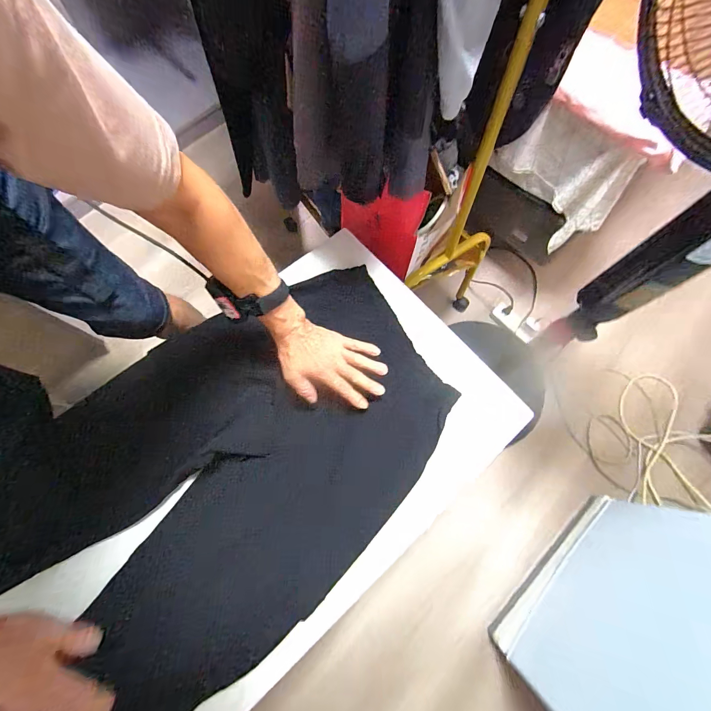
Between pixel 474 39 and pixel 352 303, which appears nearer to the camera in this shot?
pixel 474 39

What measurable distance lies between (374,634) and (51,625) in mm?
718

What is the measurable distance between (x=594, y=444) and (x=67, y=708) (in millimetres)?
1189

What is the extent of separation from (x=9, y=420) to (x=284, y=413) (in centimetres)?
41.1

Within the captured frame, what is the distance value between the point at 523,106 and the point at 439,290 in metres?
0.654

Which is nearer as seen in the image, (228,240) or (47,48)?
(47,48)

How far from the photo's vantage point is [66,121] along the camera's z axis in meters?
0.207

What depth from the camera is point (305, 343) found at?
49.5 cm

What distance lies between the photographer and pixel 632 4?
0.729 meters

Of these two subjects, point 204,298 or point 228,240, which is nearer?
point 228,240

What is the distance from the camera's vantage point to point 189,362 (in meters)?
0.584

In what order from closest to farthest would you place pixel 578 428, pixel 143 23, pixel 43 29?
1. pixel 43 29
2. pixel 578 428
3. pixel 143 23

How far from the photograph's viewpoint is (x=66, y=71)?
0.185 meters

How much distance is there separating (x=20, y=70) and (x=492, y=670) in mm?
1763

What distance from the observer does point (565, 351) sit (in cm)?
103.3

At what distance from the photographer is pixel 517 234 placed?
100.0cm

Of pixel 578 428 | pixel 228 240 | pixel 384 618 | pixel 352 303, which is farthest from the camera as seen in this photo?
pixel 578 428

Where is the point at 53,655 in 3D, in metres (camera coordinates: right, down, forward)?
(-0.332, 0.329, 0.371)

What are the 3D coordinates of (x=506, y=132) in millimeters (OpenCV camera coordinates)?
(232, -342, 518)

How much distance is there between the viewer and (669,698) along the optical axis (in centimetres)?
60.4

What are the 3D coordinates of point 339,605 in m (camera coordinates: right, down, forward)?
(-0.023, 0.359, 0.484)

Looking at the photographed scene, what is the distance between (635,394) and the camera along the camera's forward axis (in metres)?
1.017

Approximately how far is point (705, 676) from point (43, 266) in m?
1.285
